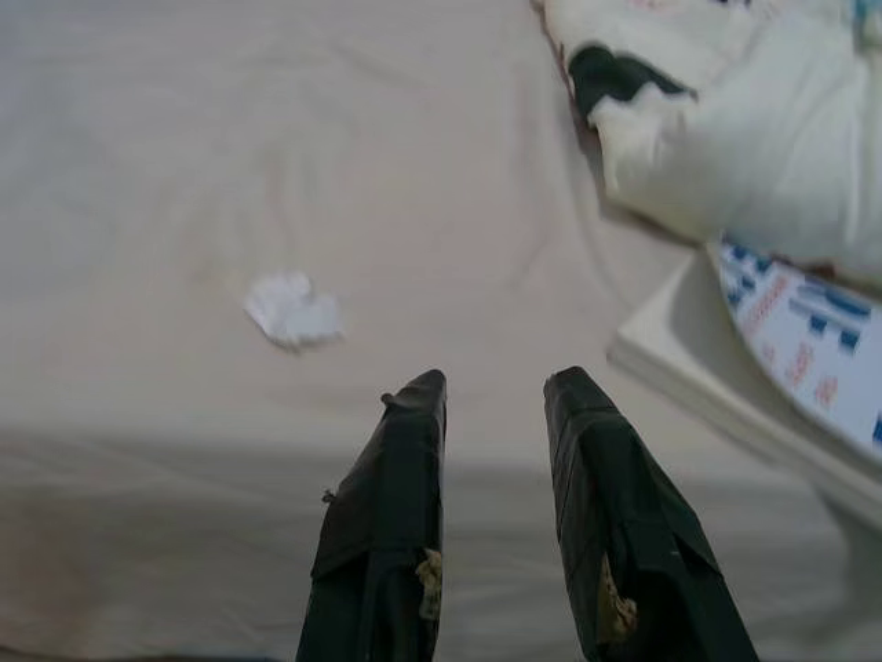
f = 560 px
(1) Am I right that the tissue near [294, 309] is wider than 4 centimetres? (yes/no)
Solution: Yes.
